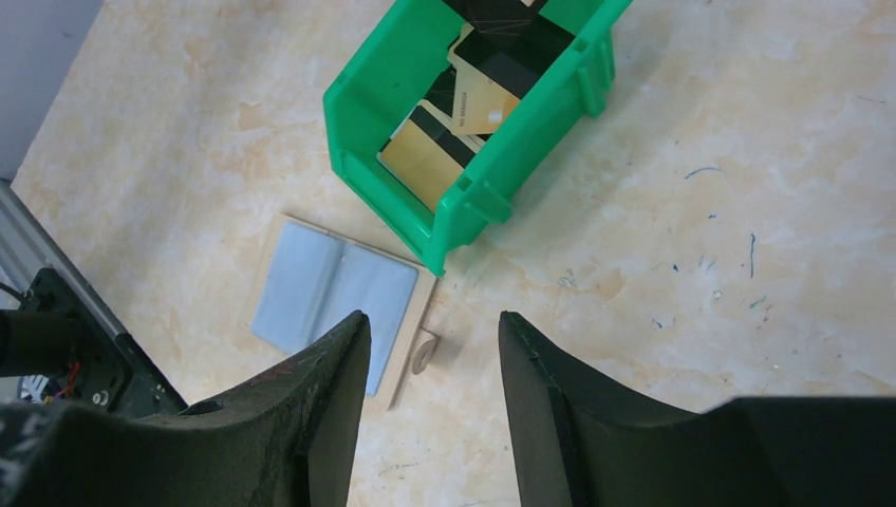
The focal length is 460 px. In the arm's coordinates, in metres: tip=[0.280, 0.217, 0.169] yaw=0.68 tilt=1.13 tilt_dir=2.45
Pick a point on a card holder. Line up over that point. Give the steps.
Card holder: at (328, 286)
Going straight down, the gripper lands at: (534, 339)
Gap right in the picture ≈ -0.155 m
Gap up in the picture ≈ 0.040 m
Picture right, in the arm's axes = (cos(yaw), sin(yaw)) = (cos(0.68), sin(0.68)) = (0.778, 0.629)
Picture up, in the arm's axes = (-sin(yaw), cos(yaw)) = (-0.629, 0.778)
Move = gap right · picture right + gap up · picture up = -0.155 · (0.778, 0.629) + 0.040 · (-0.629, 0.778) = (-0.146, -0.066) m
Goal = tip + move = (0.280, 0.217) + (-0.146, -0.066) = (0.134, 0.151) m
Distance to move = √((-0.146)² + (-0.066)²) = 0.160 m
Already lined up (within 0.02 m)? 0.160 ≥ 0.02, so no
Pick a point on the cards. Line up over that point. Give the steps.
Cards: at (427, 153)
Going straight down, the gripper lands at: (534, 339)
Gap right in the picture ≈ -0.066 m
Gap up in the picture ≈ 0.127 m
Picture right, in the arm's axes = (cos(yaw), sin(yaw)) = (cos(0.68), sin(0.68)) = (0.778, 0.629)
Picture up, in the arm's axes = (-sin(yaw), cos(yaw)) = (-0.629, 0.778)
Move = gap right · picture right + gap up · picture up = -0.066 · (0.778, 0.629) + 0.127 · (-0.629, 0.778) = (-0.131, 0.057) m
Goal = tip + move = (0.280, 0.217) + (-0.131, 0.057) = (0.149, 0.274) m
Distance to move = √((-0.131)² + 0.057²) = 0.143 m
Already lined up (within 0.02 m)? 0.143 ≥ 0.02, so no
